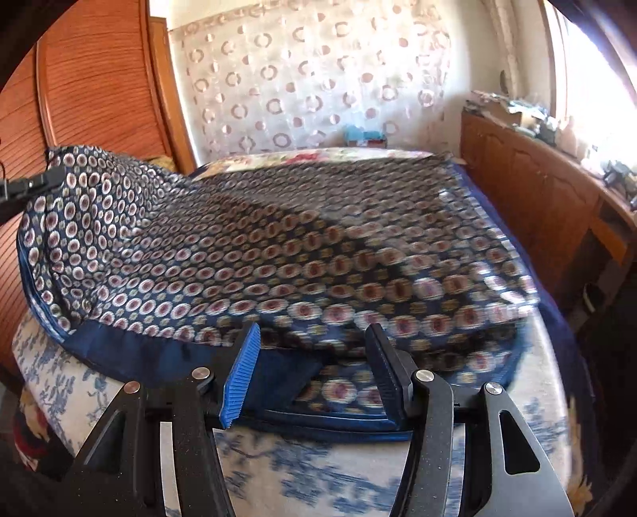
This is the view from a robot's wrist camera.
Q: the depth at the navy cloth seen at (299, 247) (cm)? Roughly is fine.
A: That's 20 centimetres.
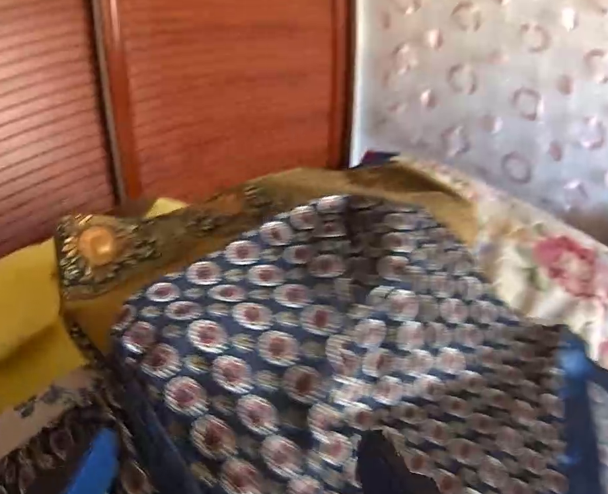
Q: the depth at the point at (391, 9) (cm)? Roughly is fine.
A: That's 179 centimetres.
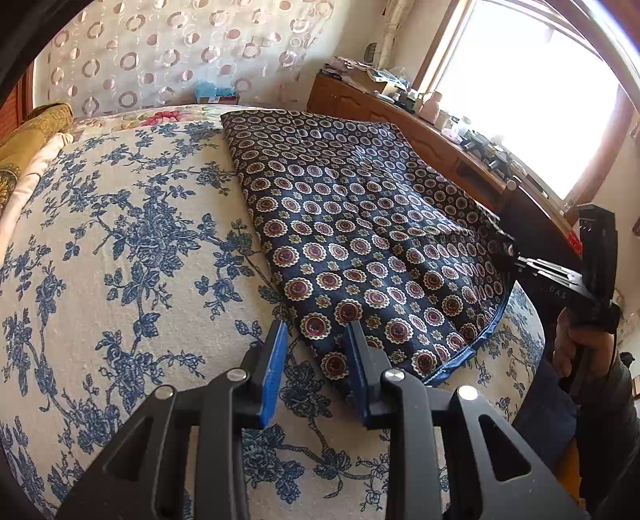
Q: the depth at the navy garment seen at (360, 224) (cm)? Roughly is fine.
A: That's 19 centimetres.
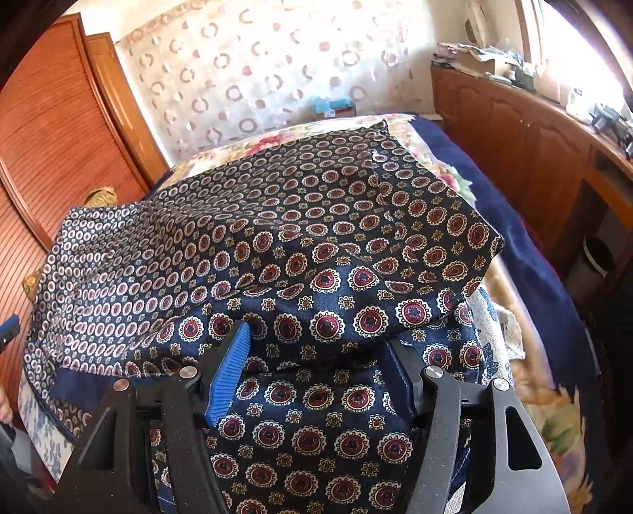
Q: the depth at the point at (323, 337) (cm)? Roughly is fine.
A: That's 11 centimetres.
